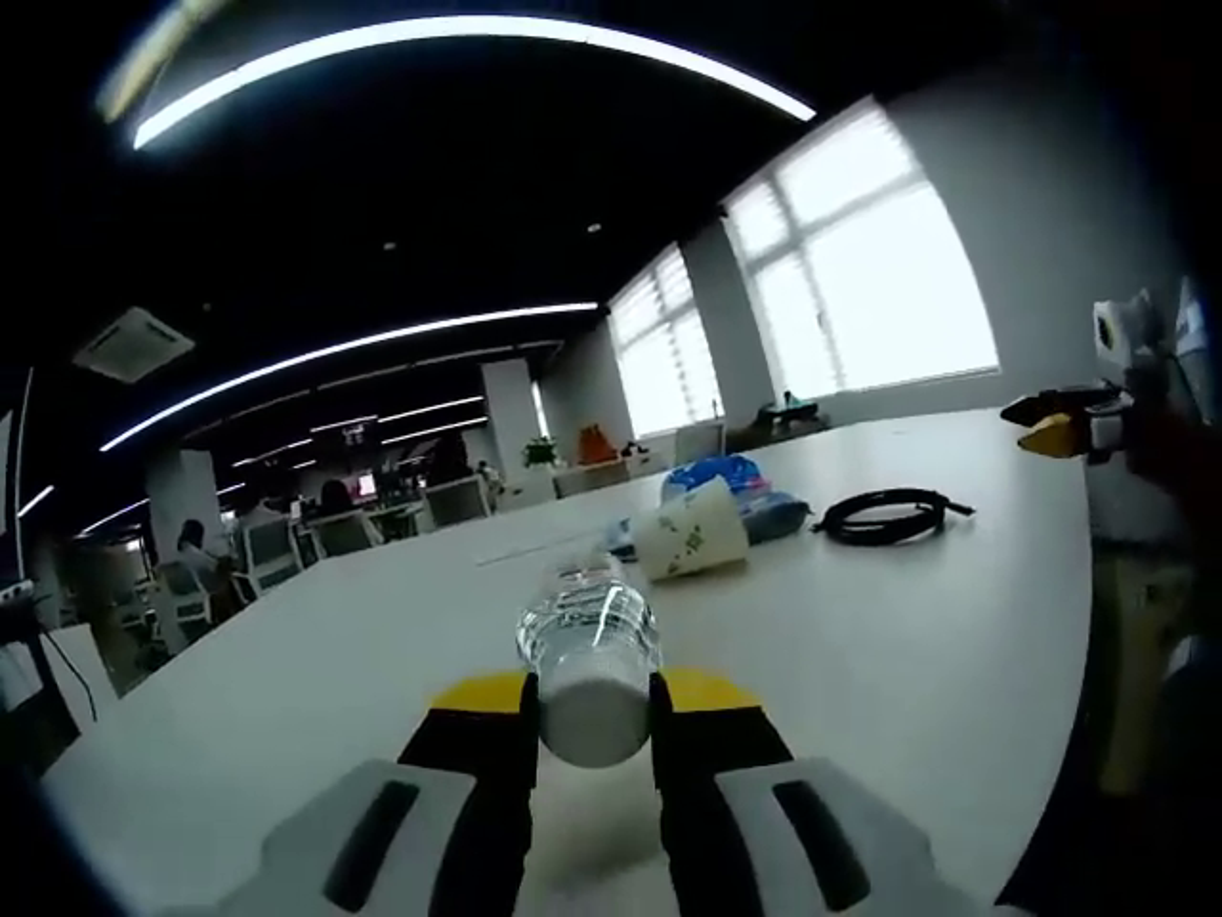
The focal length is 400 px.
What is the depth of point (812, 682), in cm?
15.6
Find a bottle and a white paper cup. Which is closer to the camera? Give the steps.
Bottle: pixel (592, 715), depth ≈ 9.4 cm
White paper cup: pixel (694, 533), depth ≈ 31.8 cm
Comparison: 9.4 < 31.8
Answer: bottle
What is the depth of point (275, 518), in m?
2.224
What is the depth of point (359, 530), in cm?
239.2
